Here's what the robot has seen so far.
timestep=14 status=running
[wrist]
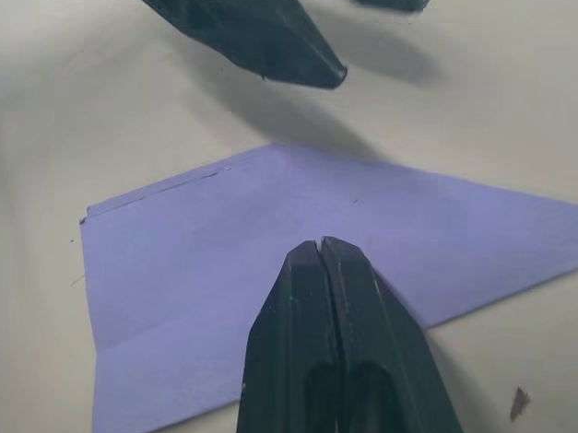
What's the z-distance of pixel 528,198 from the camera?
3.9 in.
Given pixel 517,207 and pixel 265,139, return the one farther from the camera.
Pixel 265,139.
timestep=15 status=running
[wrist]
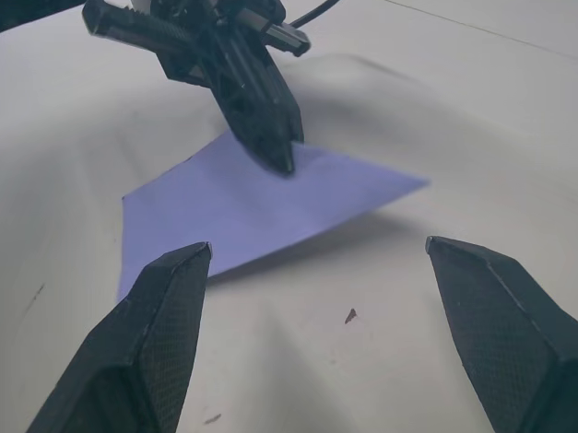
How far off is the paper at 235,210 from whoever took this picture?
6.9 in.
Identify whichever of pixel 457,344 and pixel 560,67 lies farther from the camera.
Pixel 560,67.
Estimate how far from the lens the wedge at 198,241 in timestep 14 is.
4.3 in.
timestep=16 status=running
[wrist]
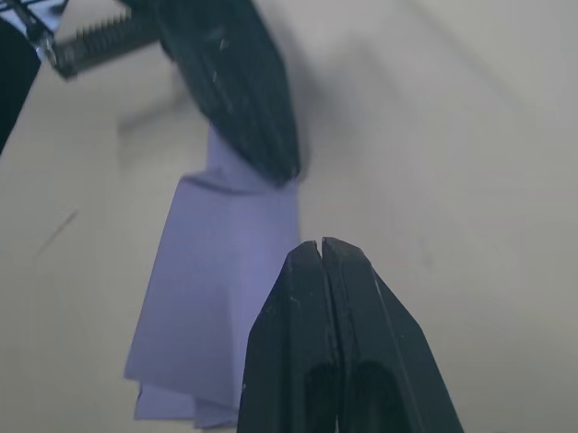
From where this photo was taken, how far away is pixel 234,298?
4.4 in.
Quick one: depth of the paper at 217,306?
4.4 in.
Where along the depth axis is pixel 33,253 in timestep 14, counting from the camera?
4.9 in.
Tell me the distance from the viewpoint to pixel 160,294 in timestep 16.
4.4 in.
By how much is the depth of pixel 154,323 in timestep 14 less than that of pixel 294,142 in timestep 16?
1.1 in.
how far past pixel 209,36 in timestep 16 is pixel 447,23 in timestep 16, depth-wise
1.4 in.
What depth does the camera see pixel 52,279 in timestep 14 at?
4.6 in.
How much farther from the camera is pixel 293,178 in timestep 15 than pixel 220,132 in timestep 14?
1.5 in.
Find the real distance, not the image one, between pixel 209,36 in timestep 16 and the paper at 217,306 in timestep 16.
3.7 in.
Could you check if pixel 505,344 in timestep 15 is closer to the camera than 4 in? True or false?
True.
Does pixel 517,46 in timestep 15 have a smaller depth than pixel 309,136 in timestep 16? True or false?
False.
